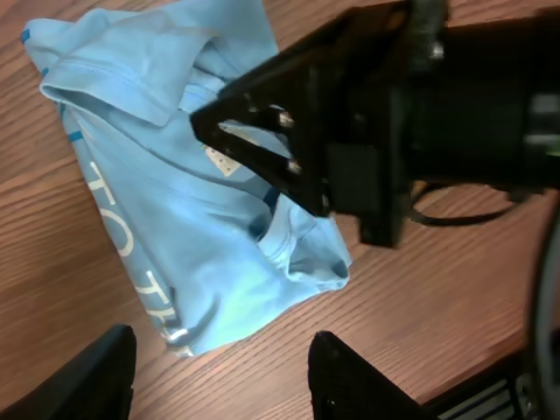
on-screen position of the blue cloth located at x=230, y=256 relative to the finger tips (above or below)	above
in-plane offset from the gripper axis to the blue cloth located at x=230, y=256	right 0.4 centimeters and down 8.1 centimeters
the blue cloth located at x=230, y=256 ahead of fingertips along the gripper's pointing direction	16.7 centimeters
